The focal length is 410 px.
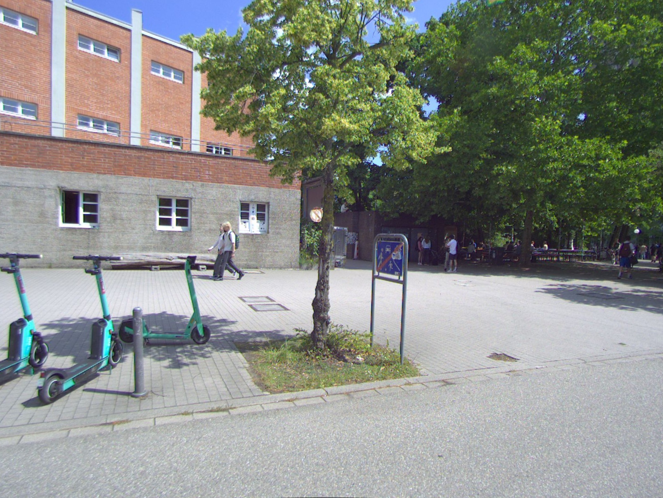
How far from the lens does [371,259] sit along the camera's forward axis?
18.1ft

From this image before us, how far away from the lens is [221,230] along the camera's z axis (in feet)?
41.9

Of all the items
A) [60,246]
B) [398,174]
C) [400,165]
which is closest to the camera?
[400,165]

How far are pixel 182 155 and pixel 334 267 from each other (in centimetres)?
711

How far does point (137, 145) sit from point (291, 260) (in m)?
6.92

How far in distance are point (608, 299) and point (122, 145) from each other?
15.8m

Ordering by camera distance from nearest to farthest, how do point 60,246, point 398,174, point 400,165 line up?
point 400,165 < point 60,246 < point 398,174

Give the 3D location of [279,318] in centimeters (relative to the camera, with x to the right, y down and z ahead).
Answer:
(-91, 116, 703)

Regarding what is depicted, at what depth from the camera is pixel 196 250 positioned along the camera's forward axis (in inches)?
580

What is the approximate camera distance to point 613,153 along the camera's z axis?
19.4 m

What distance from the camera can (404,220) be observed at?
1085 inches

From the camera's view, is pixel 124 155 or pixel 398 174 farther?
pixel 398 174

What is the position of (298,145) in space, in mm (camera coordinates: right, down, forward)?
(-441, -1307, 5401)

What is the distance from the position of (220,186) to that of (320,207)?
36.0 ft

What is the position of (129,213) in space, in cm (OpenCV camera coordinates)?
(-703, -117, 1406)

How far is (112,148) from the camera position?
1373 cm

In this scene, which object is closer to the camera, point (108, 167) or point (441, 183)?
point (108, 167)

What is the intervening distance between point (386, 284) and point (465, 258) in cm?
1736

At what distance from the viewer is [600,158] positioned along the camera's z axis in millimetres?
16045

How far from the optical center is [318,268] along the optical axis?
5282 mm

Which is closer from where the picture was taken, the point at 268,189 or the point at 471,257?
the point at 268,189

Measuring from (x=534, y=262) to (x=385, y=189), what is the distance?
10.1 m

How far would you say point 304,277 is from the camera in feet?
42.8
